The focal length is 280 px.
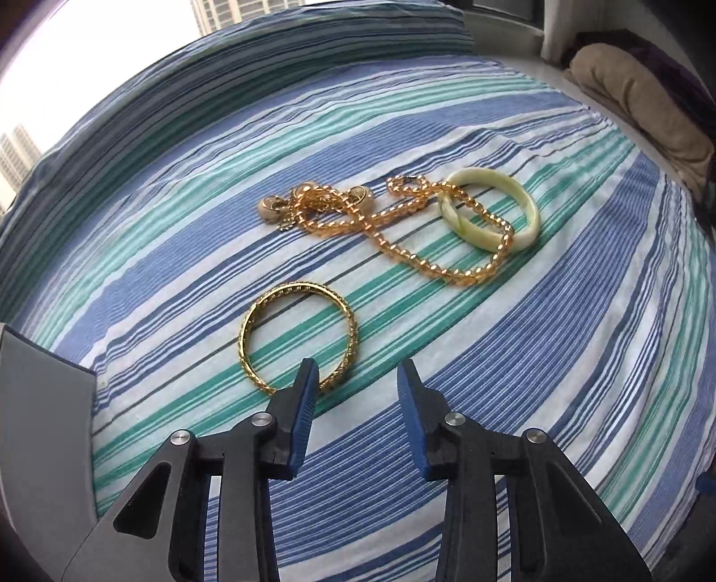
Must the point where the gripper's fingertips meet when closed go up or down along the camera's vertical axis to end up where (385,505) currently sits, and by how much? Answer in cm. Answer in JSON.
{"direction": "down", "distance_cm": 6.6}

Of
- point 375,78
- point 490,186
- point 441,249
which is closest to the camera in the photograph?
point 441,249

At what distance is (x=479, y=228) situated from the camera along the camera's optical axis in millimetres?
157

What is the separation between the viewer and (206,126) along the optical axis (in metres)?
0.301

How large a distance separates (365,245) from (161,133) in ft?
1.214

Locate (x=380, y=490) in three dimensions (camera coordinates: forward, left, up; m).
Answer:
(0.110, -0.012, -0.094)

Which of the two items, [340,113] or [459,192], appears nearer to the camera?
[459,192]

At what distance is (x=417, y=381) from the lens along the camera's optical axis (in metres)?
0.101

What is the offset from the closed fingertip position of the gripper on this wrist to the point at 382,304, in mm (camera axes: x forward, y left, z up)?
(24, -15, 31)

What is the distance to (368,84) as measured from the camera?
0.299m

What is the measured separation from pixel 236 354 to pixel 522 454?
14.8cm

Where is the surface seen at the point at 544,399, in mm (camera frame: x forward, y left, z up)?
(118, -103, -56)

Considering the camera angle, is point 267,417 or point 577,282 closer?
point 267,417

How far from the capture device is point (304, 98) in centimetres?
29.3

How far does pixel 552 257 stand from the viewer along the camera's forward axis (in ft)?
0.512

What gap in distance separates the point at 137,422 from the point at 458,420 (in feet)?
0.640

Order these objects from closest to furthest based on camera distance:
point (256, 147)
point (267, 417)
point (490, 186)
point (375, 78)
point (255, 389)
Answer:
point (267, 417), point (255, 389), point (490, 186), point (256, 147), point (375, 78)

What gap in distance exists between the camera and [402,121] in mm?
239

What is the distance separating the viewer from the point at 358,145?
22.5cm

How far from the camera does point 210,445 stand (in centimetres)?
6.9

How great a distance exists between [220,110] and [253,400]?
402 millimetres

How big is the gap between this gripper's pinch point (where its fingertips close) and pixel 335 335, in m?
0.025

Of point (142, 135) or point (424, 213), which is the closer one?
point (424, 213)

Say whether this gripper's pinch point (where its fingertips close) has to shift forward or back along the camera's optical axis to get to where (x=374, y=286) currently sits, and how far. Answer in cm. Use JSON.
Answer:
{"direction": "forward", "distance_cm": 2.9}

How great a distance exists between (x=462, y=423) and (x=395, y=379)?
0.063 m

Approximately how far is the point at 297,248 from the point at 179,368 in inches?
4.40

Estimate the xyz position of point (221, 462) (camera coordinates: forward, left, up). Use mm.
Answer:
(64, 40, -49)
